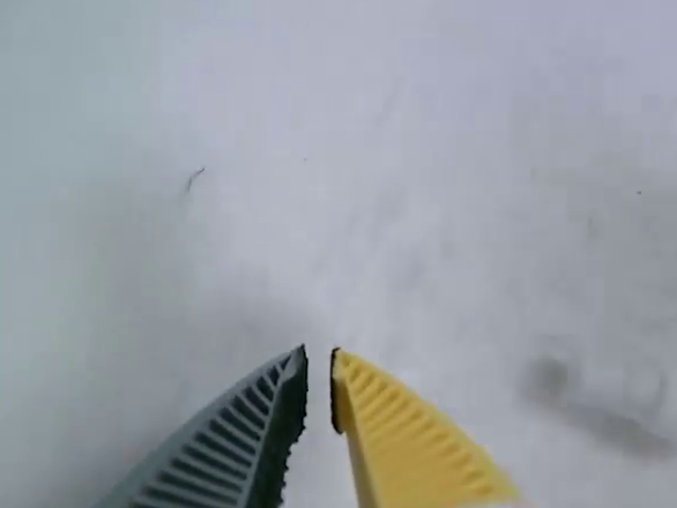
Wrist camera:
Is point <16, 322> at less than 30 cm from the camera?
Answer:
Yes.
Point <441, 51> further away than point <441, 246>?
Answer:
Yes.
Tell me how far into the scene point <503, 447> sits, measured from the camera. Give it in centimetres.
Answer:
The camera is 16.4 cm from point <503, 447>.
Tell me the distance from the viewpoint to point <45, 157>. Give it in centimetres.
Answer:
I'd say 22.7 cm.
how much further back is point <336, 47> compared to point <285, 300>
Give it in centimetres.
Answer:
Depth difference is 6.2 cm.
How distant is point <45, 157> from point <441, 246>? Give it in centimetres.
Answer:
roughly 17.2 cm
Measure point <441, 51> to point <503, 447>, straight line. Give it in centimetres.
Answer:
I get 17.9 cm.
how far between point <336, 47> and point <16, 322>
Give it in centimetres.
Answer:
18.1 cm or so.
